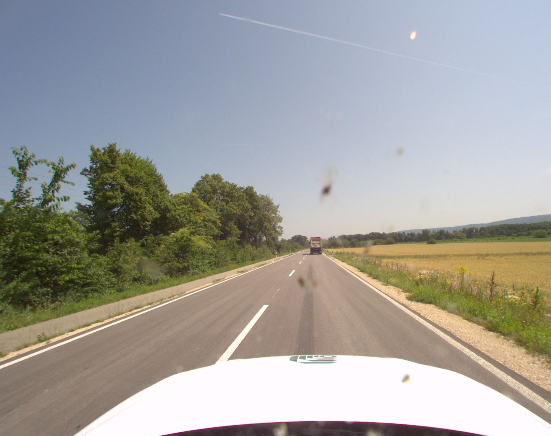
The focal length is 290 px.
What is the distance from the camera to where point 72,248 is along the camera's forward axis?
1253cm

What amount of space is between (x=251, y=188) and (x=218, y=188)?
46.0ft

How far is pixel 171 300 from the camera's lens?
32.8ft

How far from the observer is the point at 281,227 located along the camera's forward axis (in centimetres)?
7868

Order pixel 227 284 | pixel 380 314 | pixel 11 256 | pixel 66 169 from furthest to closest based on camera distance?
pixel 227 284
pixel 66 169
pixel 11 256
pixel 380 314

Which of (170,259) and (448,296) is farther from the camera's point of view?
(170,259)

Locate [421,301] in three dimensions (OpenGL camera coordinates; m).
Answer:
(4.15, -2.31, -7.56)

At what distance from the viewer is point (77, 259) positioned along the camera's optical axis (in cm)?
1209

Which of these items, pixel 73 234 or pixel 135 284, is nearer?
pixel 73 234

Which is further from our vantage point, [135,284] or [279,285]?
[135,284]

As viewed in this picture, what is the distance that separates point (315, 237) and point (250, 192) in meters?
21.5

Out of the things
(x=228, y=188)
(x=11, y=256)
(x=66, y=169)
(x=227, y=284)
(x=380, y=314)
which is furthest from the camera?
(x=228, y=188)

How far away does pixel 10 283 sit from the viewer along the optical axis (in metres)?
10.2

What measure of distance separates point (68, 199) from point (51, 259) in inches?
100

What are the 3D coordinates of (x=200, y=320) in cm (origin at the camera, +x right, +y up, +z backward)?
(-163, -228, -652)

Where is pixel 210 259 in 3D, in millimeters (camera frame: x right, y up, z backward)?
(-5730, -3780, -26715)

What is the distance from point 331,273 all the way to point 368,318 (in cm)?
1020

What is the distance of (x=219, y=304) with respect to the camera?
8382 mm

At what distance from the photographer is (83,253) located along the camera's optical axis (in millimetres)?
12025

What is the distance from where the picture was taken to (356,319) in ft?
18.8

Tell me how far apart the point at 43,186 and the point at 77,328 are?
197 inches

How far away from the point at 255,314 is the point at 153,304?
5.38 m

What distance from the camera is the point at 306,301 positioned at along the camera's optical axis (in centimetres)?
795
